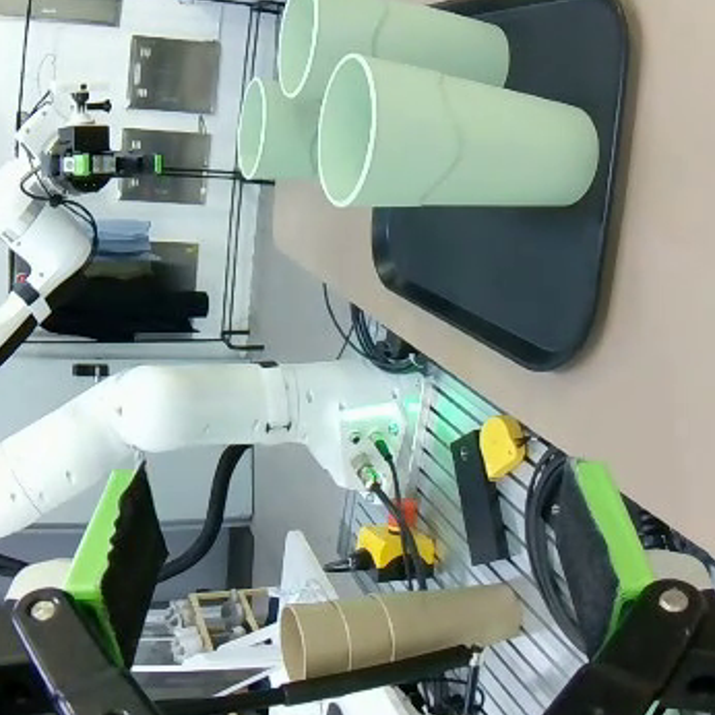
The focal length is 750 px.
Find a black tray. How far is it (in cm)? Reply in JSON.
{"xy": [507, 273], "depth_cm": 53.9}
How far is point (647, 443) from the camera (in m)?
0.397
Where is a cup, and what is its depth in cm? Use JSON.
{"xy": [331, 21], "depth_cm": 47.2}
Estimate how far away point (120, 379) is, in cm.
88.8
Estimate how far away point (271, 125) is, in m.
0.632
